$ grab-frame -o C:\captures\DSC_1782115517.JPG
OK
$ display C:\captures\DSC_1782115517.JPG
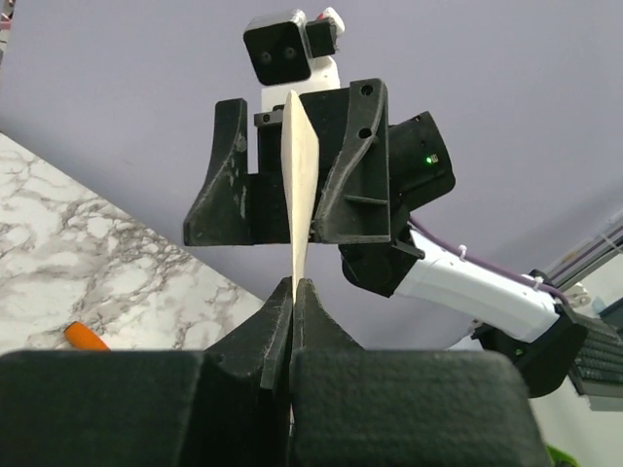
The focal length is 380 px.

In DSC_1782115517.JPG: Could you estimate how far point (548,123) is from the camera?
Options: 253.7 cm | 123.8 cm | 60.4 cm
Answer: 60.4 cm
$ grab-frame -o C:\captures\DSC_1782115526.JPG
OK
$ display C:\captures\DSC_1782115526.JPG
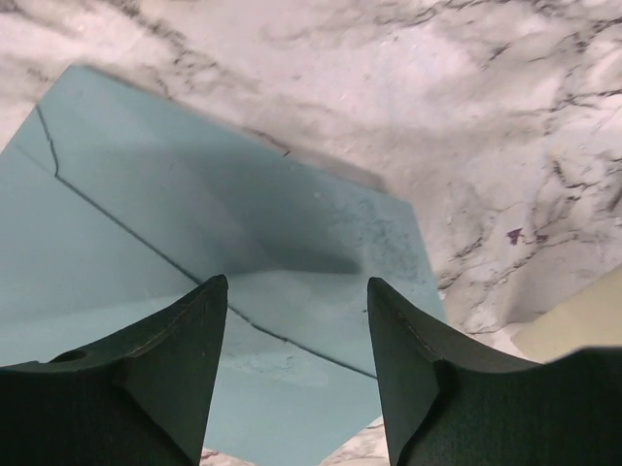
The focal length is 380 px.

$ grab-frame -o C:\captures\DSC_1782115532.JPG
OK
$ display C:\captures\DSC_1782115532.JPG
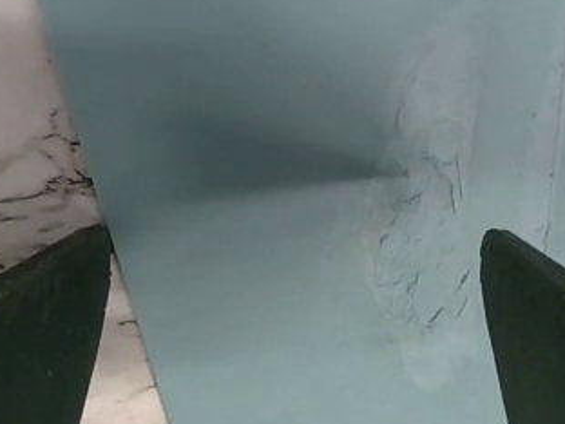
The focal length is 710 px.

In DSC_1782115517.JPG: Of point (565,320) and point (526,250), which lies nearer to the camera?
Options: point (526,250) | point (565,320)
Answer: point (565,320)
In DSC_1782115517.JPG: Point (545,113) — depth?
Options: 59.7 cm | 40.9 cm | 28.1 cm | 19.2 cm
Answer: 59.7 cm
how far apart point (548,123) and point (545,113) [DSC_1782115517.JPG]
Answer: 1.7 cm
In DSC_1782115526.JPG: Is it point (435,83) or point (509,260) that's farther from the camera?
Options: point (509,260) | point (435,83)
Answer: point (509,260)
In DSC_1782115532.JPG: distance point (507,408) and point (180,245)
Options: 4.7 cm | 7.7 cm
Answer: 7.7 cm
